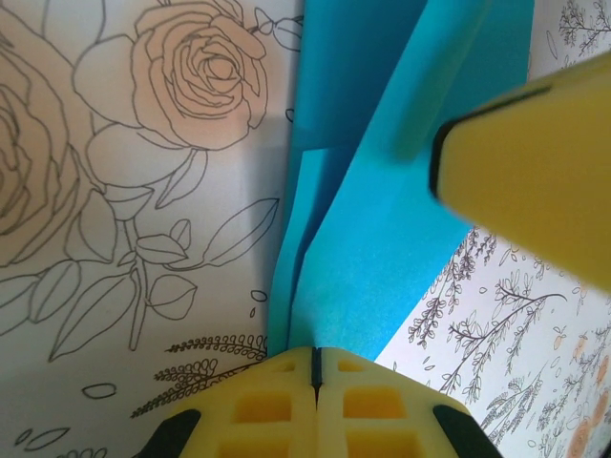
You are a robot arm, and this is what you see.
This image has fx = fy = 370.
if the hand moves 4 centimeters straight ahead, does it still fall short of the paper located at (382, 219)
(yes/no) No
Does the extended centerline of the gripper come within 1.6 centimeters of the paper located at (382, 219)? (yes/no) No
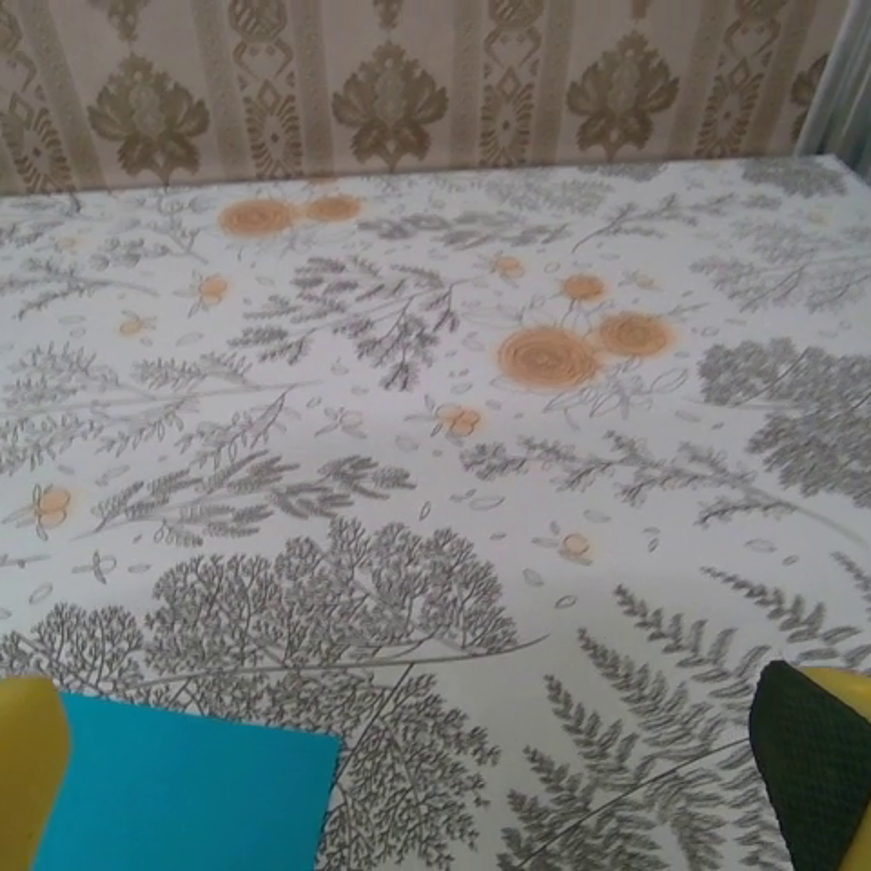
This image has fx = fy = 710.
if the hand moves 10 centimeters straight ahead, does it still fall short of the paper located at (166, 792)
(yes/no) No
